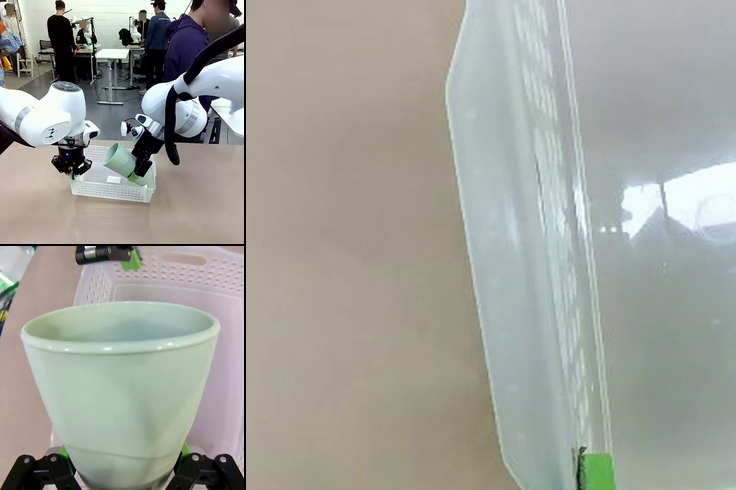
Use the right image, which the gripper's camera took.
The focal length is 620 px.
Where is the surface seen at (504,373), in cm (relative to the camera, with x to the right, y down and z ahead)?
(0.2, 2.3, 11.0)

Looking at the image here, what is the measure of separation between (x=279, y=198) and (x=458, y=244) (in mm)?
68

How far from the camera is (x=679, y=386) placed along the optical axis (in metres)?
0.20

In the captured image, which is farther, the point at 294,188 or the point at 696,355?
the point at 294,188

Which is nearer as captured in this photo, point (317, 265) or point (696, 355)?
point (696, 355)

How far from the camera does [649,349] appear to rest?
0.20m

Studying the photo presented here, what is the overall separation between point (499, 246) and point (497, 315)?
0.040 feet

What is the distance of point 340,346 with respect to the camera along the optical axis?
0.22 meters

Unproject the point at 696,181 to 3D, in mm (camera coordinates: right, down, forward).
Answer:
(63, -20, 183)

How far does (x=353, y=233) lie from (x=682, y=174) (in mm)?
110

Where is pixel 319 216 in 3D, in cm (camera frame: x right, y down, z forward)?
(-6.0, -1.1, 21.2)

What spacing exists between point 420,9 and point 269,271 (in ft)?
0.35

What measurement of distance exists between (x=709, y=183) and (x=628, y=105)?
0.03 m

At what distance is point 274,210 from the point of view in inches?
8.48

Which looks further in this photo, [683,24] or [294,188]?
[294,188]

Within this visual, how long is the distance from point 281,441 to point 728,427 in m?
0.17

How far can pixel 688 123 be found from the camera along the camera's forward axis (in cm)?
18.1

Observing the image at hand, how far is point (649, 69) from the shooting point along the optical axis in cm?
18.0

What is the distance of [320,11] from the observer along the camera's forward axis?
0.20 metres

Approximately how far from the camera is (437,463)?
218 millimetres

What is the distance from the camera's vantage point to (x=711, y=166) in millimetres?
182
